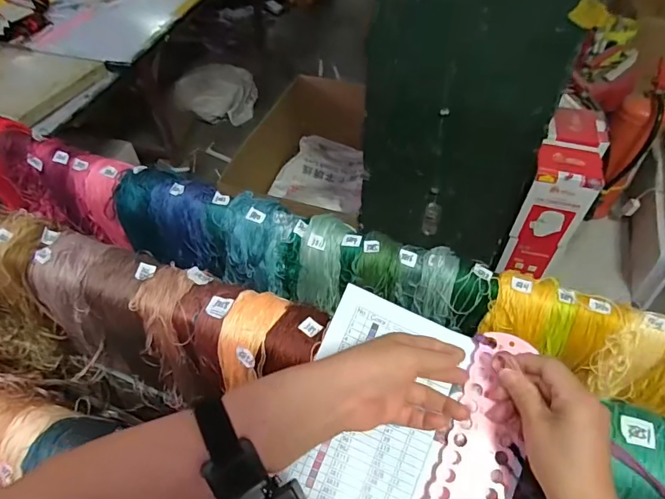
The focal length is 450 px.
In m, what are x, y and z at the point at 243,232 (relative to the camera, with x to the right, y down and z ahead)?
(-0.132, -0.025, 0.662)

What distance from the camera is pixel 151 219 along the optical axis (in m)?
0.70

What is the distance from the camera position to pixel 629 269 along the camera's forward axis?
140.7 centimetres

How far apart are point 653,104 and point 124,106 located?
1.71m

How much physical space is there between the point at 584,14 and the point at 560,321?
0.52m

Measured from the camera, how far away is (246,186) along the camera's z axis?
5.091ft

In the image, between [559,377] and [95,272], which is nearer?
[559,377]

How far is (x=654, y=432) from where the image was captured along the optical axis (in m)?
0.40

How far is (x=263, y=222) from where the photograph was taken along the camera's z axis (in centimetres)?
65.2

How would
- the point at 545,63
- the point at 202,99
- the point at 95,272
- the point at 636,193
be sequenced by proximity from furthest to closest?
the point at 202,99 > the point at 636,193 > the point at 545,63 > the point at 95,272

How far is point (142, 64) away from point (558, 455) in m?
1.80

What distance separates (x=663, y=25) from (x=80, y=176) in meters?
1.88

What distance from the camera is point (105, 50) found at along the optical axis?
1642mm

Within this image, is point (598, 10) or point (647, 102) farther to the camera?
point (647, 102)

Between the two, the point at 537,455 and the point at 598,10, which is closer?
the point at 537,455

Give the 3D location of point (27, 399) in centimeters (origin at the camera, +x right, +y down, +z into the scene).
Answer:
(-32.8, 16.2, 47.2)

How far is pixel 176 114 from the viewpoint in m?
2.30

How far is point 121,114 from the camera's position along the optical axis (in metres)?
1.70

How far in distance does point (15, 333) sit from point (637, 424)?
763 mm

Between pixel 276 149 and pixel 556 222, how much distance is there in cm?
101.4

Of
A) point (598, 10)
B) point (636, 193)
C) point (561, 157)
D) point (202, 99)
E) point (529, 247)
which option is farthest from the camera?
point (202, 99)

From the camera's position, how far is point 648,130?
1.25m

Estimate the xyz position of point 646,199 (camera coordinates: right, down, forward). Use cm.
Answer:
(97.6, -15.4, 141.7)
